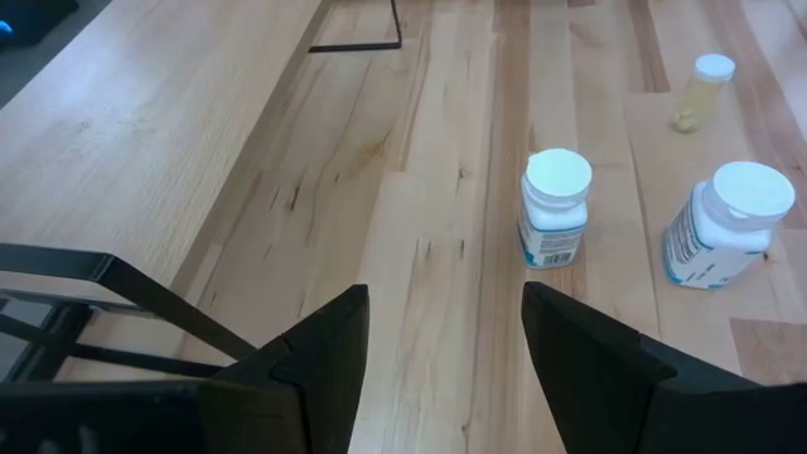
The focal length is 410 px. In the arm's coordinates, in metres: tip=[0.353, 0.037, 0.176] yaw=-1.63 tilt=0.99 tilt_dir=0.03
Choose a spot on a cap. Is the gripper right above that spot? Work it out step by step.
Cap: pixel (715, 67)
Spot straight below the gripper: (465, 431)
Offset right in the picture ≈ 0.212 m
Offset up in the picture ≈ 0.235 m
Picture right, in the arm's axes = (cos(yaw), sin(yaw)) = (cos(-1.63), sin(-1.63)) = (-0.059, -0.998)
Picture up, in the arm's axes = (-sin(yaw), cos(yaw)) = (0.998, -0.059)
Move = offset right × picture right + offset up × picture up = 0.212 × (-0.059, -0.998) + 0.235 × (0.998, -0.059) = (0.222, -0.225) m
Target = tip + move = (0.353, 0.037) + (0.222, -0.225) = (0.575, -0.188) m
Distance to move = √(0.222² + (-0.225)²) = 0.316 m
Lined up (within 0.02 m)? 0.316 ≥ 0.02, so no
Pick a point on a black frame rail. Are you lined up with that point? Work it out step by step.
Black frame rail: pixel (98, 269)
Spot straight below the gripper: (465, 431)
Offset right in the picture ≈ -0.121 m
Offset up in the picture ≈ 0.024 m
Picture right, in the arm's axes = (cos(yaw), sin(yaw)) = (cos(-1.63), sin(-1.63)) = (-0.059, -0.998)
Picture up, in the arm's axes = (-sin(yaw), cos(yaw)) = (0.998, -0.059)
Move = offset right × picture right + offset up × picture up = -0.121 × (-0.059, -0.998) + 0.024 × (0.998, -0.059) = (0.031, 0.119) m
Target = tip + move = (0.353, 0.037) + (0.031, 0.119) = (0.384, 0.156) m
Distance to move = √(0.031² + 0.119²) = 0.123 m
Lined up (within 0.02 m)? 0.123 ≥ 0.02, so no
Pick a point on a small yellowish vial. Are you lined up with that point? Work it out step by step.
Small yellowish vial: pixel (696, 106)
Spot straight below the gripper: (465, 431)
Offset right in the picture ≈ 0.211 m
Offset up in the picture ≈ 0.232 m
Picture right, in the arm's axes = (cos(yaw), sin(yaw)) = (cos(-1.63), sin(-1.63)) = (-0.059, -0.998)
Picture up, in the arm's axes = (-sin(yaw), cos(yaw)) = (0.998, -0.059)
Move = offset right × picture right + offset up × picture up = 0.211 × (-0.059, -0.998) + 0.232 × (0.998, -0.059) = (0.219, -0.224) m
Target = tip + move = (0.353, 0.037) + (0.219, -0.224) = (0.572, -0.187) m
Distance to move = √(0.219² + (-0.224)²) = 0.313 m
Lined up (within 0.02 m)? 0.313 ≥ 0.02, so no
